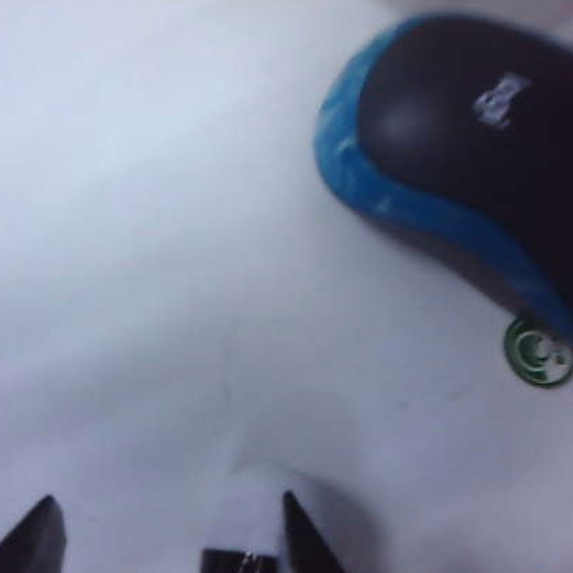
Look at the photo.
Compared with the jaws, the blue mouse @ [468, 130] is off to the right.
Depth-wise, along the approach, the blue mouse lies in front of the fingers by 0.060 meters.
In end-effector coordinates, the vertical delta from the gripper's pointing axis to the blue mouse is 0.037 meters up.
